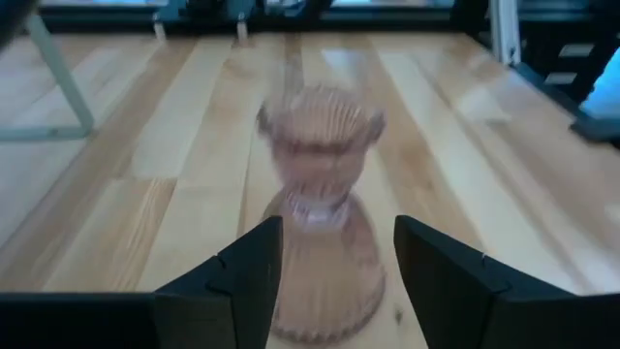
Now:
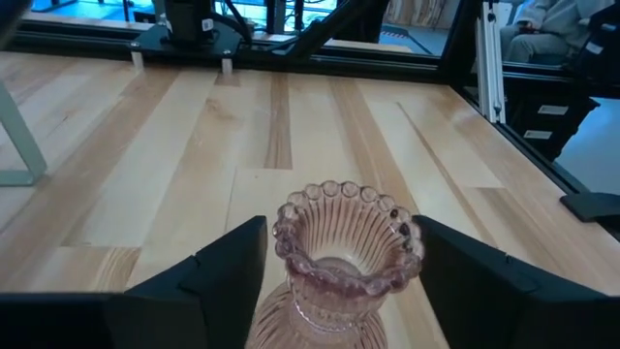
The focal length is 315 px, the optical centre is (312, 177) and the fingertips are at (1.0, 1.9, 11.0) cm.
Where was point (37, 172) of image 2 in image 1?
[87, 126]
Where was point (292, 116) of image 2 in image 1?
[305, 70]
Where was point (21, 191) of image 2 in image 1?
[76, 142]
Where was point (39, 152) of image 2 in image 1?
[88, 109]
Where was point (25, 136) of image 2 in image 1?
[76, 94]
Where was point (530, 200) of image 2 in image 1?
[539, 129]
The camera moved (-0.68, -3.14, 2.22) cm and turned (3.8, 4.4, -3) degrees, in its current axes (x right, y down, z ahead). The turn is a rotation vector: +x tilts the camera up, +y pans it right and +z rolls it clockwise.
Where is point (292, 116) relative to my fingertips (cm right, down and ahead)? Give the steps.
In image 1: (305, 70)
Lens distortion: small
Without the rotation = (305, 70) rotated by (-3.8, -4.4, 3) degrees = (286, 92)
Disparity in y = 92 - 116 = -24 px
Pixels from centre = 92 - 177 = -85 px
Depth = (focal length * move down - pixels from centre * move ahead) / disparity = (315 * (-3.14) - (-85) * 2.22) / (-24) = (-989.1 - (-188.7)) / (-24) = -800.4 / (-24) = 33.4 cm
Right of the camera = (x - centre x) * depth / focal length = (292 - 312) * 33.4 / 315 = -2.1 cm
Down from the camera = (y - centre y) * depth / focal length = (116 - 177) * 33.4 / 315 = -6.5 cm
From the fingertips = (right, down, depth) - fingertips = (-2.1, -6.5, 33.4) - (1.0, 1.9, 11.0) = (-3.1, -8.4, 22.4) cm
Would closing now pinch that exact spot? no
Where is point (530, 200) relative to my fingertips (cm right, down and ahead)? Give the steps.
In image 1: (539, 129)
Lens distortion: small
Without the rotation = (539, 129) rotated by (-3.8, -4.4, 3) degrees = (504, 163)
Disparity in y = 163 - 200 = -37 px
Pixels from centre = 163 - 177 = -14 px
Depth = (focal length * move down - pixels from centre * move ahead) / disparity = (315 * (-3.14) - (-14) * 2.22) / (-37) = (-989.1 - (-31.08)) / (-37) = -958.02 / (-37) = 25.9 cm
Right of the camera ~ 18.2 cm
Down from the camera ~ 1.9 cm
From the fingertips = (right, down, depth) - fingertips = (18.2, 1.9, 25.9) - (1.0, 1.9, 11.0) = (17.2, 0.0, 14.9) cm
Would closing now pinch that exact spot? no
